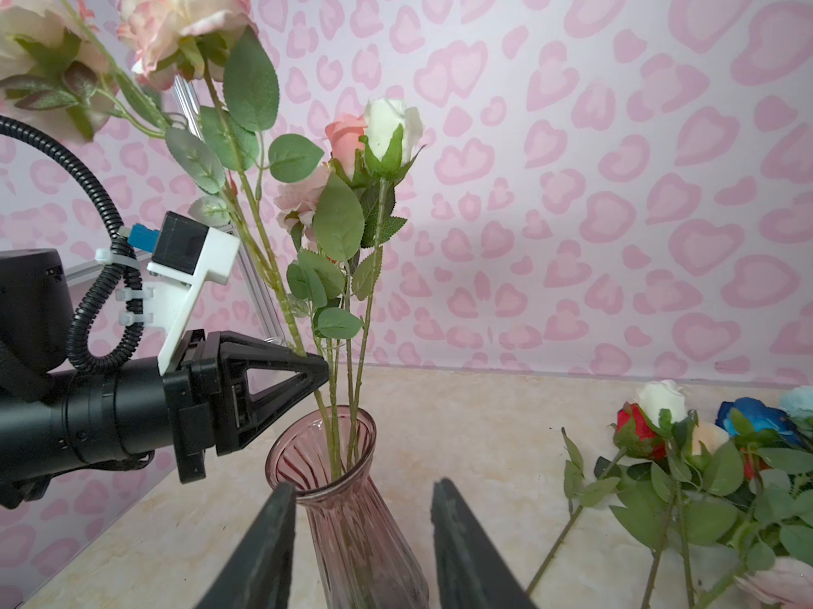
If the robot must leave behind whichever item appears nearer the top of the photo, which of the pale pink bloom at (164, 15) or the vase at (372, 577) does it take?
=> the vase
Reading the picture as a north-up map, is the vase at (372, 577) further south than the pale pink bloom at (164, 15)?
=> yes
Is it true that the vase at (372, 577) is closer to the camera than the pale pink bloom at (164, 15)?
=> no
If the pale pink bloom at (164, 15) swapped spots with whatever lies at the centre of the frame, would the centre item head left or right?
=> left
To back off from the pale pink bloom at (164, 15), should the gripper head left or right in the camera's view?
=> right
Would the vase at (372, 577) need a longer hook than the pale pink bloom at (164, 15) to pull it in to the camera?
=> yes
